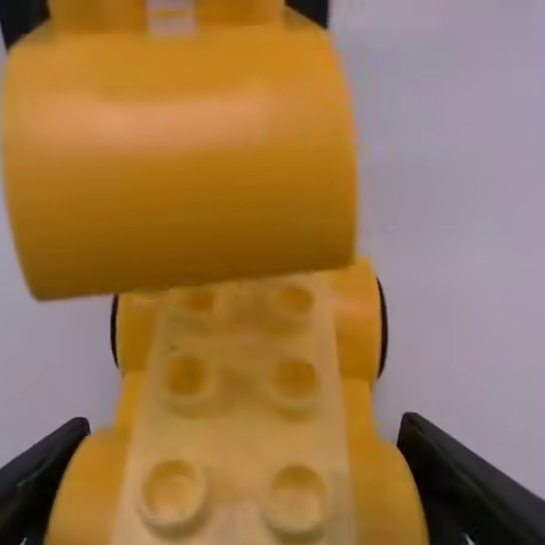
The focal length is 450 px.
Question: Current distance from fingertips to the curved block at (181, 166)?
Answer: 7.1 centimetres

